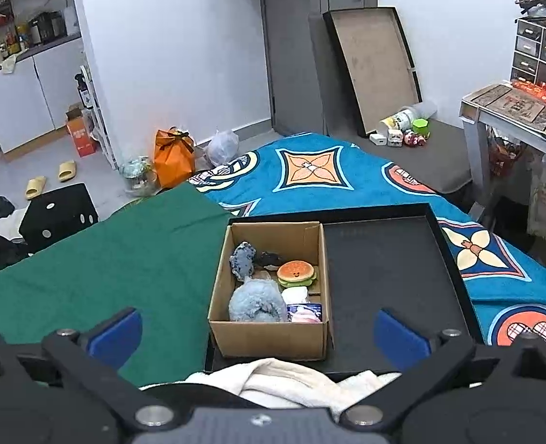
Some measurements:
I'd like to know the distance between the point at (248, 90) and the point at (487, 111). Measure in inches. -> 57.8 in
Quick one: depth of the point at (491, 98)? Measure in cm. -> 61.0 cm
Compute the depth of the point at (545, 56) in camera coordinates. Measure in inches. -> 23.8 in
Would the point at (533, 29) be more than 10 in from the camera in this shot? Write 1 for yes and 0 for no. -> 1
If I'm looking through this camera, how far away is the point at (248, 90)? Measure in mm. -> 1839 mm
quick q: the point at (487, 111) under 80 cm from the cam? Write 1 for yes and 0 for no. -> 1
